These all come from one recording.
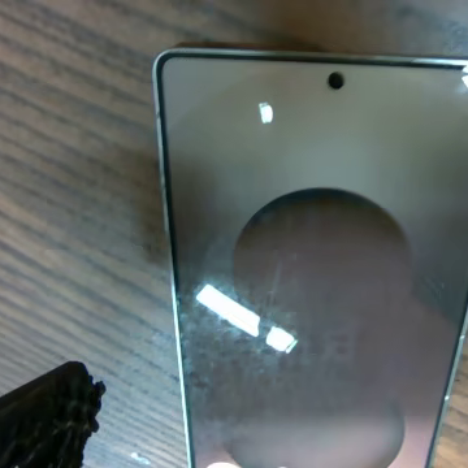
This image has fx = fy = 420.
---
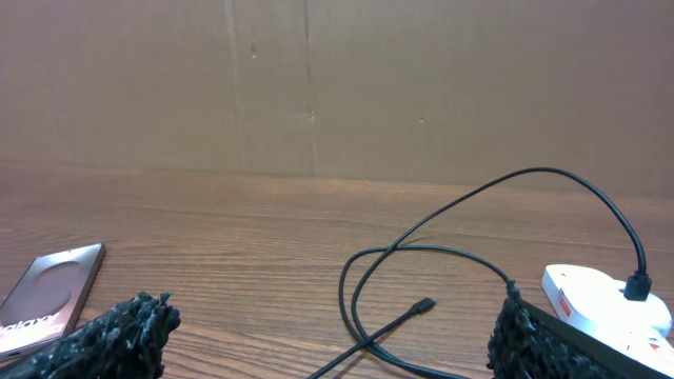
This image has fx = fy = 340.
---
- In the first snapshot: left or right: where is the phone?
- right
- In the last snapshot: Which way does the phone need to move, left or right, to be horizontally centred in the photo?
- right
